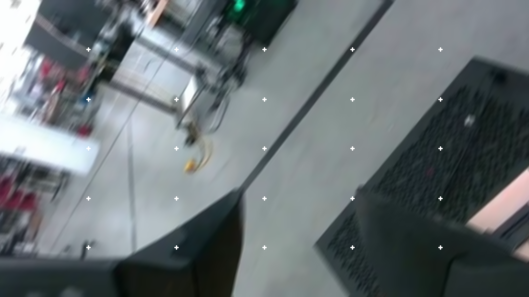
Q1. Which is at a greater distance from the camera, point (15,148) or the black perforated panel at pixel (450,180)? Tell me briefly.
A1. Farther: point (15,148)

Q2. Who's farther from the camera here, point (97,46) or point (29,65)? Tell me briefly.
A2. Probably point (29,65).

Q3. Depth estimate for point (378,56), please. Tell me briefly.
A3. It's about 5.2 feet away.

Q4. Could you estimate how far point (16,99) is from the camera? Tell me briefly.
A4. About 14.8 feet.

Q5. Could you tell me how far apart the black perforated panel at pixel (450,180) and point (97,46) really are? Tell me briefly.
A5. Straight line: 8.4 feet.

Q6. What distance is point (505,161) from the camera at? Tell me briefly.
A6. Looks like 1.7 feet.

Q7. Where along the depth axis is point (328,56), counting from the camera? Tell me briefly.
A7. Roughly 6.1 feet.

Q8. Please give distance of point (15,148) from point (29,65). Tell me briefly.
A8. About 4.3 feet apart.

